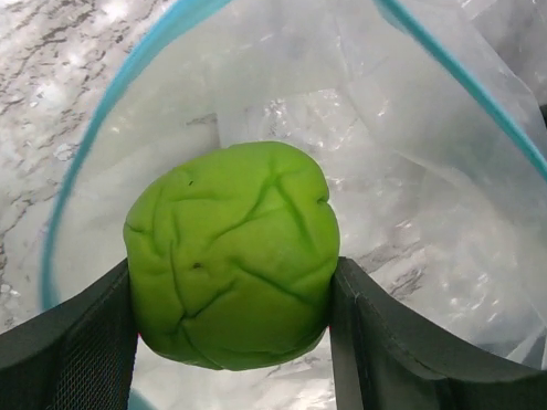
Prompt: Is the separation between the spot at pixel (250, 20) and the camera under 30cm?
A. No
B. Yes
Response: B. Yes

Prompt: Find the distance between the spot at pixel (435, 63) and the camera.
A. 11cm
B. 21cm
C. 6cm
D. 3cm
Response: B. 21cm

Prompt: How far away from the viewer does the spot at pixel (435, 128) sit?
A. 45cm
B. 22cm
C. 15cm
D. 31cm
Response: B. 22cm

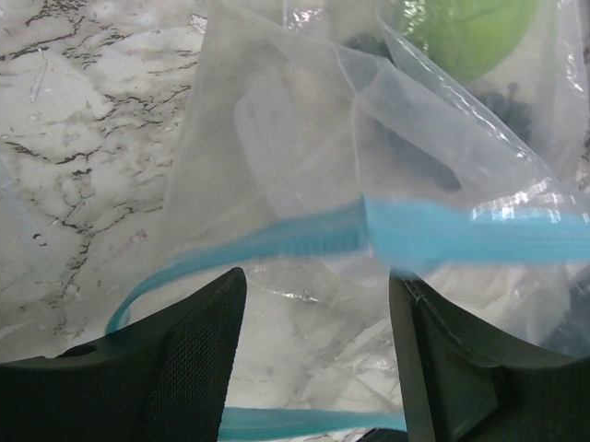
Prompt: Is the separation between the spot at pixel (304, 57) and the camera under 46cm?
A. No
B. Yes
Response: B. Yes

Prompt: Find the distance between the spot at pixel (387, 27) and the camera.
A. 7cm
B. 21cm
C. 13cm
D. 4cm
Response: B. 21cm

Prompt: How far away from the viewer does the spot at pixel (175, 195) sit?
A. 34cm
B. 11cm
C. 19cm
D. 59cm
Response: C. 19cm

